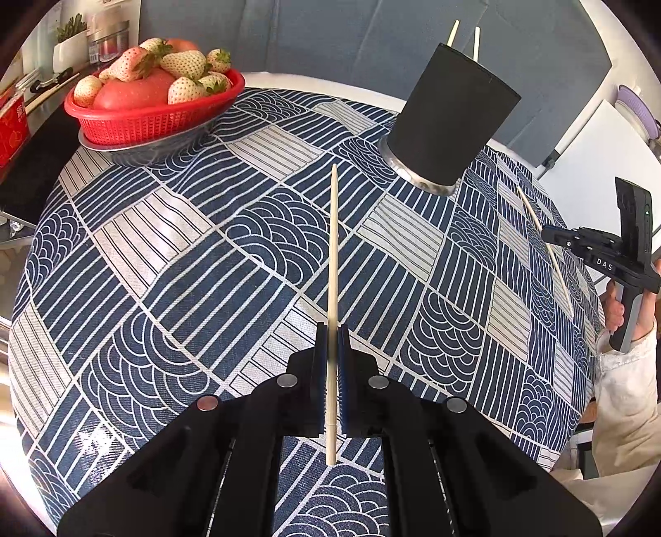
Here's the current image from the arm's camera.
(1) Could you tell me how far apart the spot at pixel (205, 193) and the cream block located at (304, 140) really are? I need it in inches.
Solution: Not visible
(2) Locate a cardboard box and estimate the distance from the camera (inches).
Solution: Cardboard box not found
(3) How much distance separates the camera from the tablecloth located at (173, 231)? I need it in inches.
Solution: 6.1 inches
